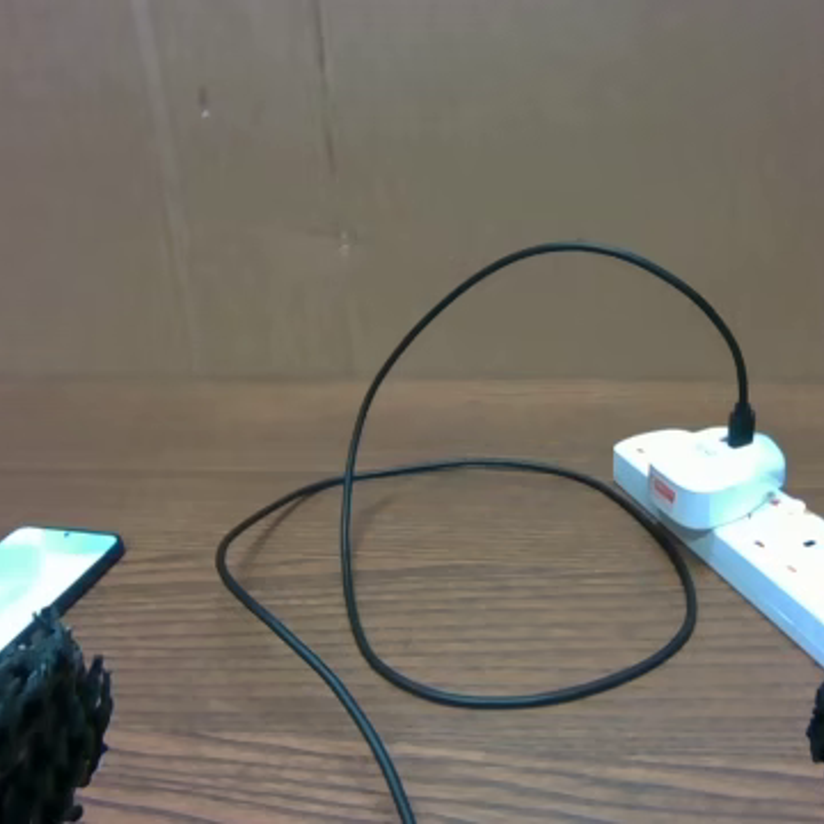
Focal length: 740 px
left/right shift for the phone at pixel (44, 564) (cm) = left by 24.2
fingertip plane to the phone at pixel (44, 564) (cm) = 26.1
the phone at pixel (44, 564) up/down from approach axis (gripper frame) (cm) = down by 17.6
